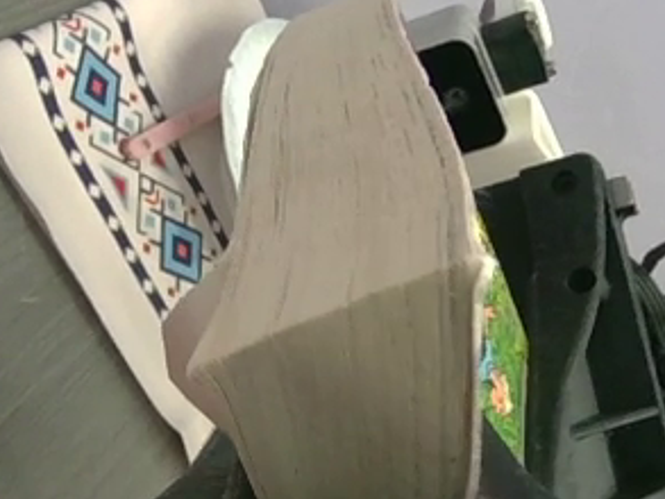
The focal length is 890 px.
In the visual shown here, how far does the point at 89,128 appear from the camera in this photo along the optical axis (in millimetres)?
463

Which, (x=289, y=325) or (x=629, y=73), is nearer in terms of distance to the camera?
(x=289, y=325)

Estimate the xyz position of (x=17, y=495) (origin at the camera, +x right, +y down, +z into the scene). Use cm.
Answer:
(-13.0, 10.2, 36.8)

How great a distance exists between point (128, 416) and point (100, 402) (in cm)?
1.8

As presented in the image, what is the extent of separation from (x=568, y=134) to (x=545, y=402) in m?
0.440

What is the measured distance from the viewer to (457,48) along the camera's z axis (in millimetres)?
277

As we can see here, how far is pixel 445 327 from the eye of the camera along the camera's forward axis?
0.313 feet

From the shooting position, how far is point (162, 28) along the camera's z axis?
20.93 inches

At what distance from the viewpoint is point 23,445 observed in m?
0.377

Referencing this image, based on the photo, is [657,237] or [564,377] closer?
[564,377]

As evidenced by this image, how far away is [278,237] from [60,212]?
339 mm

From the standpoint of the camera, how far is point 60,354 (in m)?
0.408

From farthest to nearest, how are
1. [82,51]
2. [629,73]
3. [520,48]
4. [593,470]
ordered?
[629,73] > [82,51] > [520,48] > [593,470]

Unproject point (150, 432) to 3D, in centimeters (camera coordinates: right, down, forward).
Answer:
(-9.0, 9.1, 44.3)

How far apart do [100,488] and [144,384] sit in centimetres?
5.7

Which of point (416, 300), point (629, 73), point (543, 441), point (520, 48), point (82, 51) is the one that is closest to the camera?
point (416, 300)

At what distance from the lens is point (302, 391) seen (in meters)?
0.097

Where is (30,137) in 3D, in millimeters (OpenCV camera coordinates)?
(-139, -51, 424)

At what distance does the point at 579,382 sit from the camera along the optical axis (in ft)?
0.748

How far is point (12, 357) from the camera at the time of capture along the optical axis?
38.6 cm

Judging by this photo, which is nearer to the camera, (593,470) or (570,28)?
(593,470)

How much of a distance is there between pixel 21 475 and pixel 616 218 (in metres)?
0.261
